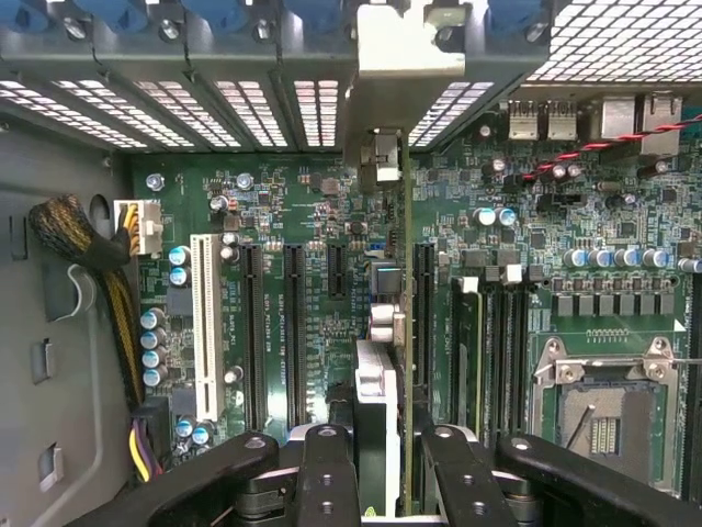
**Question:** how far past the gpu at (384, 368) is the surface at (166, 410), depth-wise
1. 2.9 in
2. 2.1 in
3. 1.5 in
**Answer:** 1

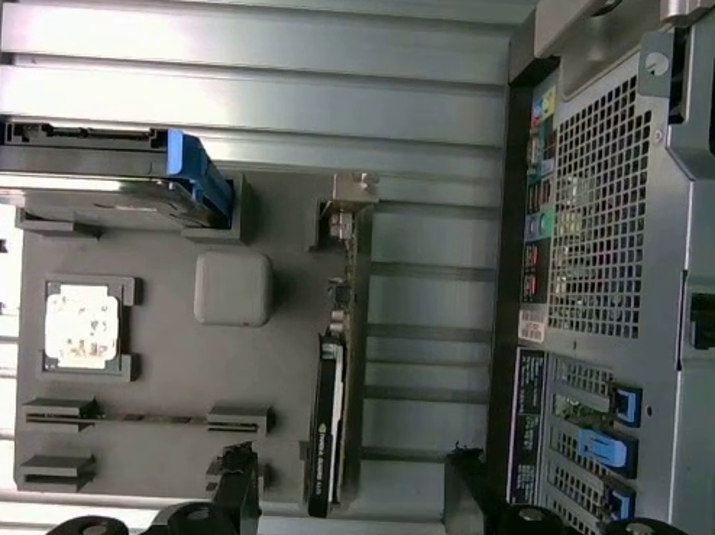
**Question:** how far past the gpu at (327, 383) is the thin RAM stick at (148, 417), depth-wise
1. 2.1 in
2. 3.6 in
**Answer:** 1

